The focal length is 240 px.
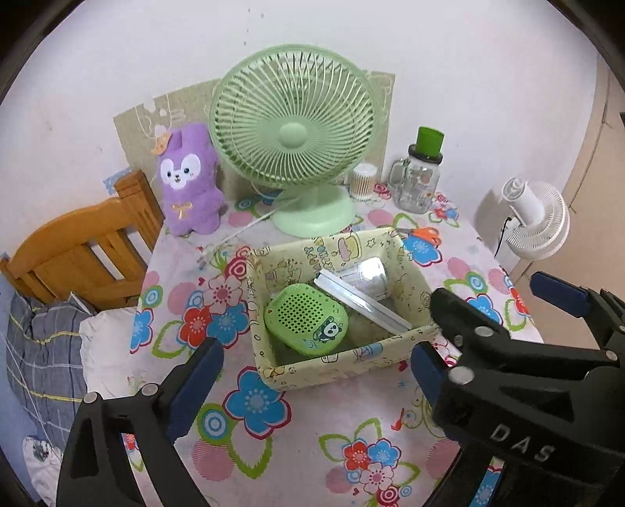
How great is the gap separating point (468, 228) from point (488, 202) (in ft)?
1.38

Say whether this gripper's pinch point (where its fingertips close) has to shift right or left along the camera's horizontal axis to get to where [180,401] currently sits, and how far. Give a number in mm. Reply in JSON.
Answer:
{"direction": "left", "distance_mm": 51}

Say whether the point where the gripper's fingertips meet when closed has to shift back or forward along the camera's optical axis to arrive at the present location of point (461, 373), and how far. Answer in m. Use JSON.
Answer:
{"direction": "back", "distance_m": 0.075}

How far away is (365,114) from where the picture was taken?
0.807 feet

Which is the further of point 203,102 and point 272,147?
point 203,102

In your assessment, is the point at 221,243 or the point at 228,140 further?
the point at 221,243

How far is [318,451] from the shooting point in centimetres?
22.4

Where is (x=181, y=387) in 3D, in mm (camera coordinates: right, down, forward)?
(-52, 44, 75)

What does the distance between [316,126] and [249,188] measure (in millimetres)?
315

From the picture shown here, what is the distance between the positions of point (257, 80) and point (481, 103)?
1.968 feet

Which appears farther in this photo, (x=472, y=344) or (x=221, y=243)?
(x=221, y=243)

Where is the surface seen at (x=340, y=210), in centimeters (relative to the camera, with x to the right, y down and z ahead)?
(4.9, -12.4, 46.1)

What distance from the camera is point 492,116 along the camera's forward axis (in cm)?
43.2

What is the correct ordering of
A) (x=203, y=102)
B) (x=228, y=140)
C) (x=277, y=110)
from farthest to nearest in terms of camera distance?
(x=203, y=102) → (x=228, y=140) → (x=277, y=110)

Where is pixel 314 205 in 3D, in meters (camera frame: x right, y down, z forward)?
(-0.002, -0.132, 0.456)

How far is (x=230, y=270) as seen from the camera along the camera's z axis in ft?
1.29

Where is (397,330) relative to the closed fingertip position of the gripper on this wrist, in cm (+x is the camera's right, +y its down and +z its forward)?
(8.9, 2.9, 11.7)

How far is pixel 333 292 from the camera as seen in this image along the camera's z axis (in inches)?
10.13

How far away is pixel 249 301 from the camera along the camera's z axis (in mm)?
240

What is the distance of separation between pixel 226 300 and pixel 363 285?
209mm

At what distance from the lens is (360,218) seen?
47.3 cm

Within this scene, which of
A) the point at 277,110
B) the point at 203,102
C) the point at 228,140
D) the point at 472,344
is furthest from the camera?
the point at 203,102

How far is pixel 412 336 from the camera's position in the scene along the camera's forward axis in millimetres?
213

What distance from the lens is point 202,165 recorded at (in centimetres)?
37.5

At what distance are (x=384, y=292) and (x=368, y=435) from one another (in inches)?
7.35

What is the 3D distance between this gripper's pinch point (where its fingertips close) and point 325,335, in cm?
12.2

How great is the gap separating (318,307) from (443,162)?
57.4 centimetres
